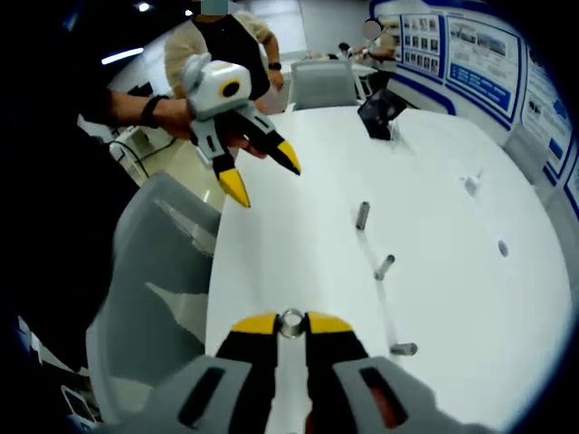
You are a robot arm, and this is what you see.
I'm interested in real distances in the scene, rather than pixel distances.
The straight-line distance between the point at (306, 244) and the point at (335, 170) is 19 cm.
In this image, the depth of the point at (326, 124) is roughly 55 cm.
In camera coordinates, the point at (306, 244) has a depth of 30 cm.
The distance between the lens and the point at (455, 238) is 26 cm.
